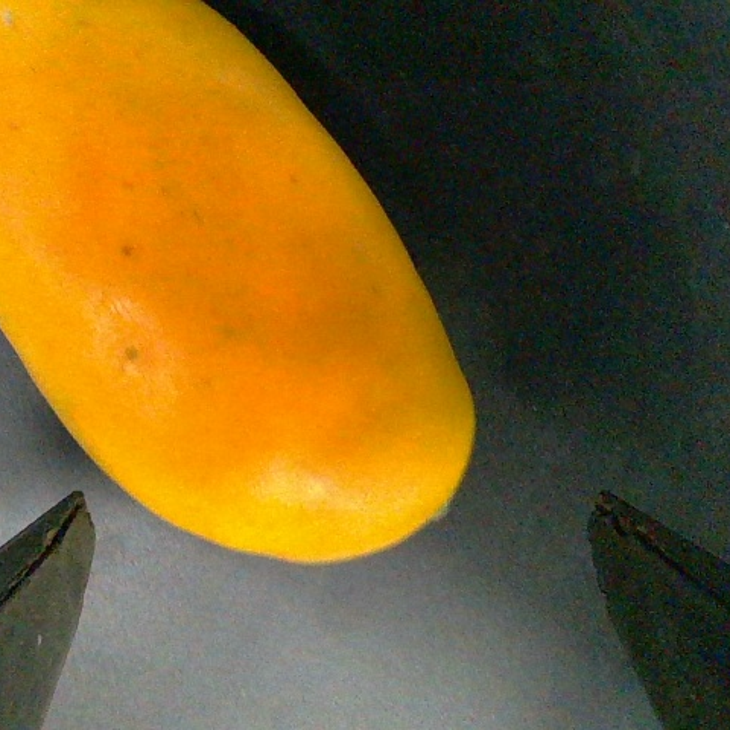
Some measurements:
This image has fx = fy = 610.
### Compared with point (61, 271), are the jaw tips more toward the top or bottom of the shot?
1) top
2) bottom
2) bottom

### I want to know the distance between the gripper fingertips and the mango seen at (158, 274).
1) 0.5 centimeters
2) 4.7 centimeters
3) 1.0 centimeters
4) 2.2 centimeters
2) 4.7 centimeters

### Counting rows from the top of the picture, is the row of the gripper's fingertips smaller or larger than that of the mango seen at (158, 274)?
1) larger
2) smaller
1) larger

